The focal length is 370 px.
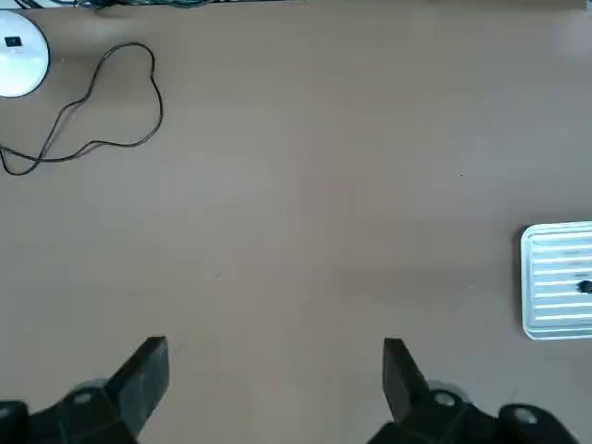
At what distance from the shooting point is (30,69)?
63.3cm

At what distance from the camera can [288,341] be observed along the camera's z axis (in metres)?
0.646

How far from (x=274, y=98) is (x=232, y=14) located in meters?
0.160

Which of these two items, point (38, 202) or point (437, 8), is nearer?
point (437, 8)

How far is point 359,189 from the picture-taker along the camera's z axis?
2.061 ft

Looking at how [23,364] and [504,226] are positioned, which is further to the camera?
[23,364]

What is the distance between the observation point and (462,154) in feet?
2.029

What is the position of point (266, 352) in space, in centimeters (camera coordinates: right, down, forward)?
(-5.2, 23.3, 64.8)

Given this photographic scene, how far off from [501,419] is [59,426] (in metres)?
0.110

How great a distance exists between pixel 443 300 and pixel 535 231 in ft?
0.625

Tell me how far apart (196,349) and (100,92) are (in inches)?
19.09

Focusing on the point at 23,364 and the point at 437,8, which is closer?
the point at 437,8

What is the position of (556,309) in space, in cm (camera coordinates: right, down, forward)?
(44.9, 15.0, 62.1)

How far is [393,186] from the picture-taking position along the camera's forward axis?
62.6 cm

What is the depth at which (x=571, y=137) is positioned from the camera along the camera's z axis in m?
0.610

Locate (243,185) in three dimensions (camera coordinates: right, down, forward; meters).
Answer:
(-0.091, -0.063, 0.635)

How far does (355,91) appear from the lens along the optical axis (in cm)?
62.0

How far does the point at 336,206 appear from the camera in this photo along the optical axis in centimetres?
63.1

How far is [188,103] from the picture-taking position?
0.632m

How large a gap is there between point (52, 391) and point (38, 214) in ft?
1.081

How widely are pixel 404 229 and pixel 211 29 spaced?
0.476 metres
